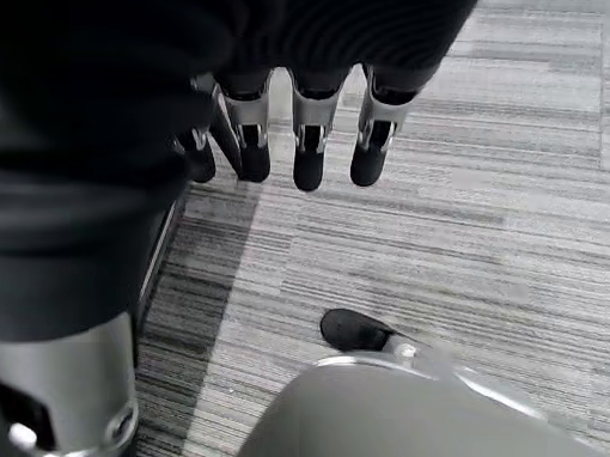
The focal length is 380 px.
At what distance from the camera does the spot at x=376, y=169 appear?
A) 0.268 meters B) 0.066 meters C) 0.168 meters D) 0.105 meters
C)

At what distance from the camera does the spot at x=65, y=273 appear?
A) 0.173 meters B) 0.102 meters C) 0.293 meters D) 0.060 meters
D)

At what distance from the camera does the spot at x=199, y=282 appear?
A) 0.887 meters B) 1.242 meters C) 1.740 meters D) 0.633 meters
D)

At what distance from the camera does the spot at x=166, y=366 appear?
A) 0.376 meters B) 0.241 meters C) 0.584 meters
C)

